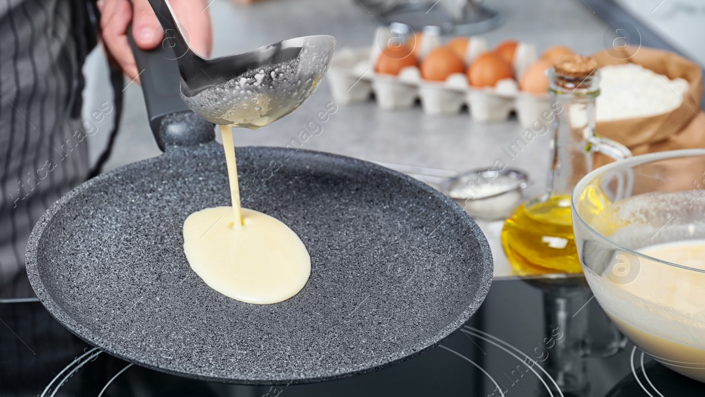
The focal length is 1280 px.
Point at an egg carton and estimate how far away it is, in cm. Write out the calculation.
Pixel: (434, 93)
Endpoints: (328, 72), (549, 99)
Span in the image = sqrt((549 - 328)^2 + (99 - 72)^2) = 223 px
Physical span: about 23.3 cm
Distance from the camera = focal length * physical span / span in the image = 1280 * 23.3 / 223 = 133.7 cm
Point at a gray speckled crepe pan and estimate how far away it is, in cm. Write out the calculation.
Pixel: (300, 337)
Endpoints: (27, 261), (491, 272)
Span in the image = sqrt((491 - 27)^2 + (272 - 261)^2) = 464 px
Physical span: about 25.0 cm
Distance from the camera = focal length * physical span / span in the image = 1280 * 25.0 / 464 = 69.0 cm
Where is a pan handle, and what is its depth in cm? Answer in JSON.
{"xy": [162, 89], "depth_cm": 77.0}
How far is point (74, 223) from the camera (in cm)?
70.2
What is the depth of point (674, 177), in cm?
69.4
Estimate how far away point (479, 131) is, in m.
1.291
